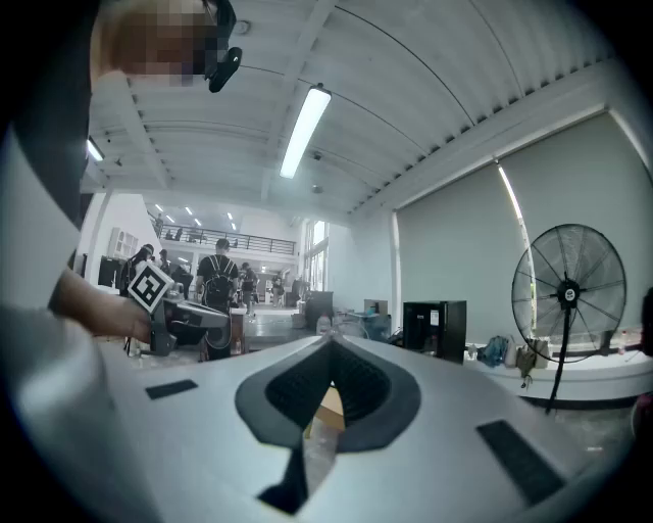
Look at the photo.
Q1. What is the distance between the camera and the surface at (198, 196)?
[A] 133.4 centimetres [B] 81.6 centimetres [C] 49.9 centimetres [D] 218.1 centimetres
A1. D

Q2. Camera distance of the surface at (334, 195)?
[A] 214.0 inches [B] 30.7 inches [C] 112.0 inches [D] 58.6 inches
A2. C

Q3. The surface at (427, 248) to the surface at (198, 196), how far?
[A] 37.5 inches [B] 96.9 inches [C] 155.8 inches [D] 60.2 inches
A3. C

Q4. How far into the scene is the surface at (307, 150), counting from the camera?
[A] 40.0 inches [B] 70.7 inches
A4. B

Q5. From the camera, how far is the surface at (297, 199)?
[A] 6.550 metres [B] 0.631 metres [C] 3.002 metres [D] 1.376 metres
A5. C

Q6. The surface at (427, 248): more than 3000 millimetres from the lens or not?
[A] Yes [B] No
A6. B

